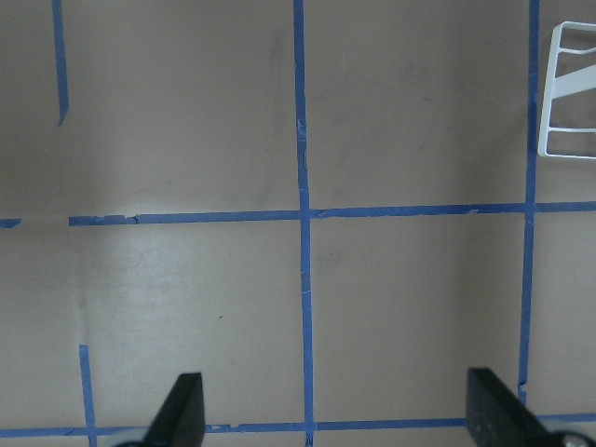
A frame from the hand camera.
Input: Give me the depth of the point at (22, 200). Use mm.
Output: about 458 mm
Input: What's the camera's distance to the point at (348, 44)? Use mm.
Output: about 439 mm
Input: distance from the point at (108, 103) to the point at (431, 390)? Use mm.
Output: about 464 mm
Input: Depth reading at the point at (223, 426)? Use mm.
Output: about 486 mm
